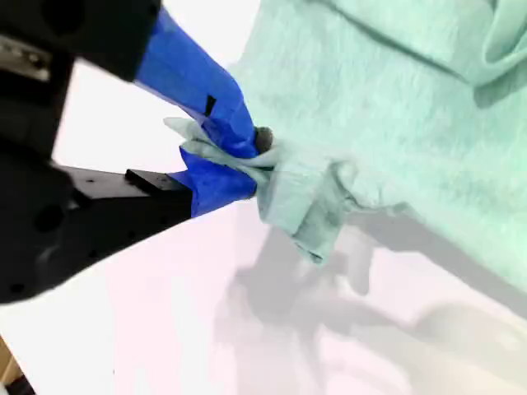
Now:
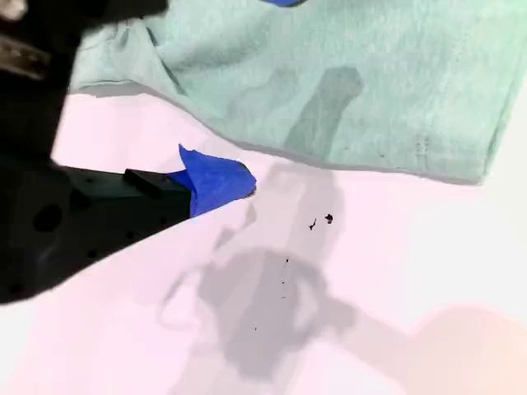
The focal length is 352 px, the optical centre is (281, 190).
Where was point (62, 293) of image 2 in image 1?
out of view
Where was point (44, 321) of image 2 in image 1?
out of view
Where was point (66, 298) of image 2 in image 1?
out of view
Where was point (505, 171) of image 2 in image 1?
out of view
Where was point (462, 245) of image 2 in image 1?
out of view
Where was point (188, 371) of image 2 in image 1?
out of view
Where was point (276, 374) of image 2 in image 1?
out of view
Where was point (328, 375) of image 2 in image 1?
out of view
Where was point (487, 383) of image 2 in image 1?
out of view
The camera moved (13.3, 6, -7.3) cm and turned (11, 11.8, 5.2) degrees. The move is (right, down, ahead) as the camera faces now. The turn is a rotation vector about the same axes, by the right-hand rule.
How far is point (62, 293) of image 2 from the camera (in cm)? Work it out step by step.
In image 1: out of view, so can't triangulate
Depth ~ 18.2 cm
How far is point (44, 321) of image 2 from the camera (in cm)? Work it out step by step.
In image 1: out of view, so can't triangulate
Depth ~ 18.2 cm
